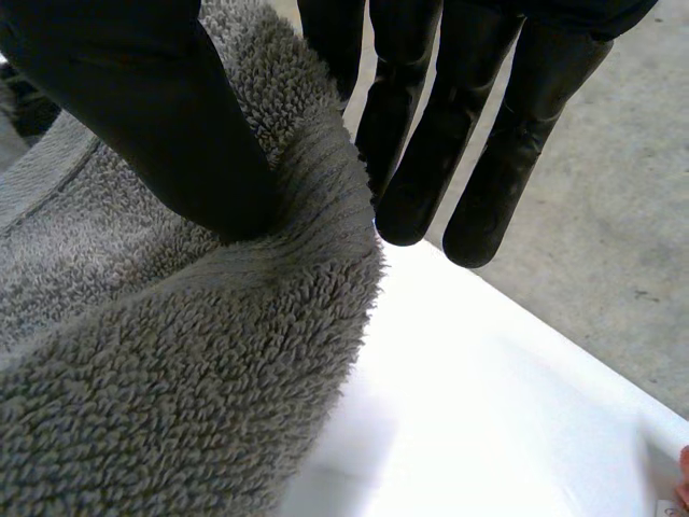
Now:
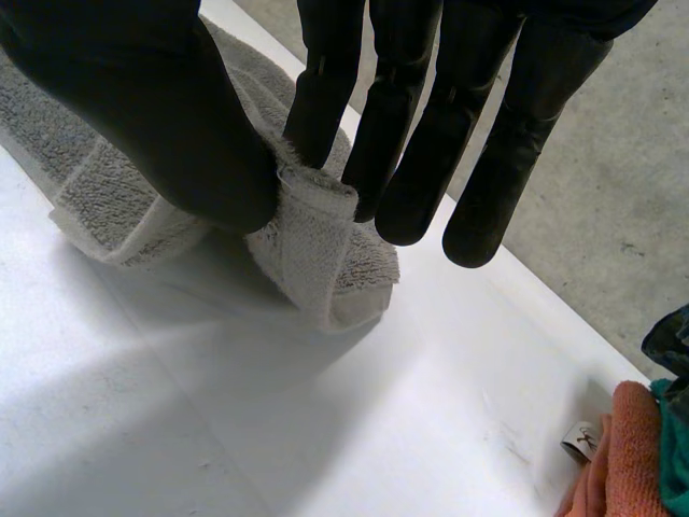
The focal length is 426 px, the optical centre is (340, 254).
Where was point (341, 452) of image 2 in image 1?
out of view
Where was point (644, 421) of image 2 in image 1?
out of view
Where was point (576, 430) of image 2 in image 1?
[661, 512]
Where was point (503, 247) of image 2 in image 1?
[520, 307]
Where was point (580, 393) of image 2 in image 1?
[644, 461]
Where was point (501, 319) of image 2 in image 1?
[550, 395]
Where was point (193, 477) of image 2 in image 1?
out of view
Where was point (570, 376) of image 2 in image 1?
[628, 444]
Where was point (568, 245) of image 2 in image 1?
[583, 298]
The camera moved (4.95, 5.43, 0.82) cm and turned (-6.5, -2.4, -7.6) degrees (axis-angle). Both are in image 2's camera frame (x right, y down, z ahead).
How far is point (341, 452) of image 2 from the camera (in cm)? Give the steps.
In image 1: out of view, so can't triangulate
Estimated depth ~ 18.8 cm
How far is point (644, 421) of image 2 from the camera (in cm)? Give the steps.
In image 1: out of view, so can't triangulate
Estimated depth ~ 28.0 cm
